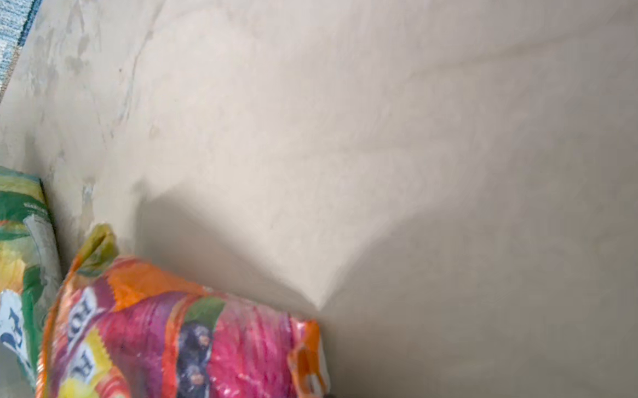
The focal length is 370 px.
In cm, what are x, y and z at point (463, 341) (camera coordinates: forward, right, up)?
(7.9, 3.1, -2.9)

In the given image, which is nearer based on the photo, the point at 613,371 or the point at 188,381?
the point at 613,371

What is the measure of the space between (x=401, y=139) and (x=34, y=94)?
30.7 centimetres

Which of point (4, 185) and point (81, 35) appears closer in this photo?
point (81, 35)

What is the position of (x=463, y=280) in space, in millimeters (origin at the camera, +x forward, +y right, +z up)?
(79, 31, -16)

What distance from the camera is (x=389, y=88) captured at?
89mm

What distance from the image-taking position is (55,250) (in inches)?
9.20

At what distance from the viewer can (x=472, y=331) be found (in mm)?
78

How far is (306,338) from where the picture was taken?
9.8 centimetres

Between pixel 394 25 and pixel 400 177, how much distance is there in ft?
0.110

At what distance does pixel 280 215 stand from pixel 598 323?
0.261ft

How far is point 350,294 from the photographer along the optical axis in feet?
0.320

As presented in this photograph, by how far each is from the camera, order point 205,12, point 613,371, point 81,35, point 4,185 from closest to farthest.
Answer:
point 613,371 → point 205,12 → point 81,35 → point 4,185

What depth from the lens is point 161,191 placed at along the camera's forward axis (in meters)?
0.159

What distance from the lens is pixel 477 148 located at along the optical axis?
77 millimetres

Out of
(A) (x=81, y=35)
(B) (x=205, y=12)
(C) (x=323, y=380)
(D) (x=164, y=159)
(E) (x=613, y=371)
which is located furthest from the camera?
(A) (x=81, y=35)

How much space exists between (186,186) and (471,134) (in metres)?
0.110

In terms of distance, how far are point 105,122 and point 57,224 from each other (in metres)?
0.103

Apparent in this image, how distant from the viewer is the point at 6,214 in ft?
0.751

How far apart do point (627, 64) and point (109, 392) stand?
5.66 inches

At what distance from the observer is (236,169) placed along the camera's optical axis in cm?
12.6

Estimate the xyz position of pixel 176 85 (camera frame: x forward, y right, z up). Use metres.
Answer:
(0.150, -0.058, 0.043)

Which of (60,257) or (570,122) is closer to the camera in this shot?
(570,122)
